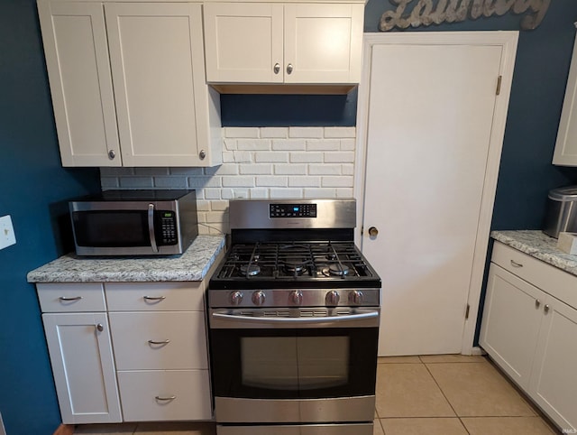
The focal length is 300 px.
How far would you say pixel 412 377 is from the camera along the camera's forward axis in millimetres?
2055

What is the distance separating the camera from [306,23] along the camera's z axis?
1469mm

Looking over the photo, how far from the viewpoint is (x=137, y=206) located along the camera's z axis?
147cm

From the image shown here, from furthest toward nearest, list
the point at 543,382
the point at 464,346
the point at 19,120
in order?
1. the point at 464,346
2. the point at 543,382
3. the point at 19,120

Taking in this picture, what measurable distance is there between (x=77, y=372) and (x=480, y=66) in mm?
2779

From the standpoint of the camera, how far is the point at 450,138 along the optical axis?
1926mm

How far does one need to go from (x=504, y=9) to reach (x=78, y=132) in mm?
2446

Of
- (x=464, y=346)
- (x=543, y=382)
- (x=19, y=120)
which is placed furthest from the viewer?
(x=464, y=346)

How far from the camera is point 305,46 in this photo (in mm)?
1490

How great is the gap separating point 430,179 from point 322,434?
1594 millimetres

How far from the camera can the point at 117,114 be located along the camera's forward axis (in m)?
1.53

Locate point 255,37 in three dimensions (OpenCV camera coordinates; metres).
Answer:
(-0.16, -0.88, 1.48)

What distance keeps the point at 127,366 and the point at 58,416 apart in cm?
47

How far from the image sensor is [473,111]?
1.89 m

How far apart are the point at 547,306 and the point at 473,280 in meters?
0.51

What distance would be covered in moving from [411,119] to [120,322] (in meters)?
1.97

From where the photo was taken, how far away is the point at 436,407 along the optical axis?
1812 millimetres

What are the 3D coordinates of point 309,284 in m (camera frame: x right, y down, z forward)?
(0.09, 0.30, 1.34)

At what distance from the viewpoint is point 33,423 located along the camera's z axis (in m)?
1.39

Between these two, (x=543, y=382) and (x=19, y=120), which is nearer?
(x=19, y=120)

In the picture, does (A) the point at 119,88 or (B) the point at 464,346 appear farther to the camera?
(B) the point at 464,346

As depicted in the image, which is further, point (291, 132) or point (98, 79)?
point (291, 132)

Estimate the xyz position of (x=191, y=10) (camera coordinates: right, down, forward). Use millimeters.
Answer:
(-462, -987, 1448)
